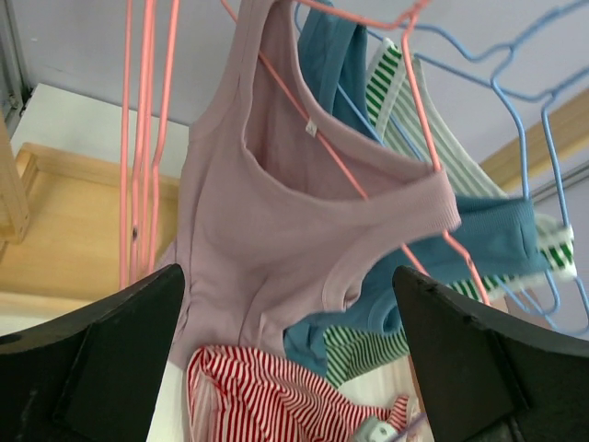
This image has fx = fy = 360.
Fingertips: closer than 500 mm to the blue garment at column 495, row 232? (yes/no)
Yes.
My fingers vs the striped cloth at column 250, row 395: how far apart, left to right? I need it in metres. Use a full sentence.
With respect to the gripper tips, the lateral displacement of the striped cloth at column 250, row 395 is 0.062 m to the left.
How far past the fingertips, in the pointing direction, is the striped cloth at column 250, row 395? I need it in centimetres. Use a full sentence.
The approach-axis offset between the TCP and the striped cloth at column 250, row 395 is 5.9 cm.
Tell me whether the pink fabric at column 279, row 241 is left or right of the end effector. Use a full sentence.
For alignment with the pink fabric at column 279, row 241, the direction of travel is left.
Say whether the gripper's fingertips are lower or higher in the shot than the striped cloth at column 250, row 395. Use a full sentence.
In the shot, the gripper's fingertips appear higher than the striped cloth at column 250, row 395.
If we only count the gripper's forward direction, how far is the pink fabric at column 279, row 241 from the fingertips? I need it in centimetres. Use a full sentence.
The forward distance from the fingertips along the approach axis to the pink fabric at column 279, row 241 is 17.5 cm.
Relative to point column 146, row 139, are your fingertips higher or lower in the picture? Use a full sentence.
In the picture, the fingertips appear lower than point column 146, row 139.
